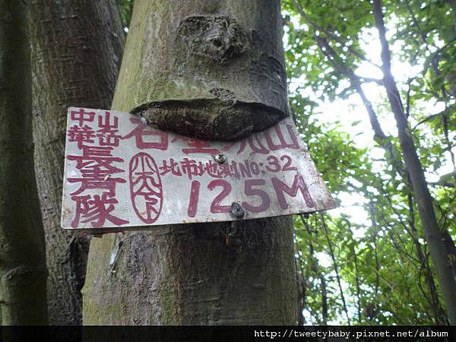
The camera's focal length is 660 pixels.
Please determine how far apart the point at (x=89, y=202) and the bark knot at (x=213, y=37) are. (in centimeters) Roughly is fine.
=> 24 centimetres
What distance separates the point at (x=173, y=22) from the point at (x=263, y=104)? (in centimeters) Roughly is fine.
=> 15 centimetres
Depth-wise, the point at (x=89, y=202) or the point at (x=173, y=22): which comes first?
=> the point at (x=89, y=202)
